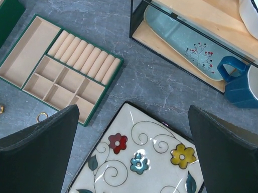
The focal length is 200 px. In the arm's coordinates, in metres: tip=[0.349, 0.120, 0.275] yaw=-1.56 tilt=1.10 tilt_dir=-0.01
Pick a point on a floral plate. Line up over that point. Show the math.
Floral plate: at (149, 180)
Going straight down, the gripper lands at: (130, 122)
Error right in the image ≈ 0.036 m
Error up in the image ≈ -0.109 m
Image right, in the arm's axes = (cos(yaw), sin(yaw)) = (cos(-1.56), sin(-1.56)) = (0.011, -1.000)
Image up, in the arm's axes = (-sin(yaw), cos(yaw)) = (1.000, 0.011)
Move = error right · image right + error up · image up = 0.036 · (0.011, -1.000) + (-0.109) · (1.000, 0.011) = (-0.109, -0.037) m
New position = tip + move = (0.349, 0.120) + (-0.109, -0.037) = (0.240, 0.083) m
Length of the move = √((-0.109)² + (-0.037)²) = 0.115 m
Lined up before the move (within 0.02 m)? 0.115 ≥ 0.02, so no
